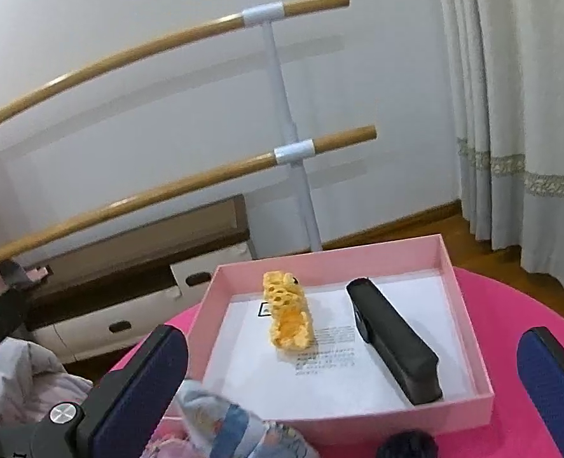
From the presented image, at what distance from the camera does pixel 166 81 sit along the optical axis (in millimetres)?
1370

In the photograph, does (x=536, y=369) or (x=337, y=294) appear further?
(x=337, y=294)

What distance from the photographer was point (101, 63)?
106.0 centimetres

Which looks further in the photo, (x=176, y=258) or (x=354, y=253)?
(x=176, y=258)

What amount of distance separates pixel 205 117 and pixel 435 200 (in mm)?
1159

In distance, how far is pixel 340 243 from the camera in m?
1.801

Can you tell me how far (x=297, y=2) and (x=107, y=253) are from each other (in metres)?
1.132

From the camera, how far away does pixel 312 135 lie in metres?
1.557

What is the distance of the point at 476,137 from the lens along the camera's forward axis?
1278 mm

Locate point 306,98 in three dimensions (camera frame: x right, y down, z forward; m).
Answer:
(0.085, -0.514, 1.486)

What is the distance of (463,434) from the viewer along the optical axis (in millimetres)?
259

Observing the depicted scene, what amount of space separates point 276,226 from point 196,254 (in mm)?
493

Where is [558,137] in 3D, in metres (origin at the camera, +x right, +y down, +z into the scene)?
(0.819, -0.279, 0.938)

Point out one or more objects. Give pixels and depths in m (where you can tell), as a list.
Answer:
- smooth black case [392,343]: 0.307 m
- pink box [465,331]
- crocheted yellow toy [287,317]: 0.412 m
- pink table [544,317]

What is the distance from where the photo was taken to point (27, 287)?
4.463 ft

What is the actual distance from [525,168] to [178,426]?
1.246 meters

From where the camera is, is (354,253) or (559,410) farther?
(354,253)

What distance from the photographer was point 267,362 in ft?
1.301
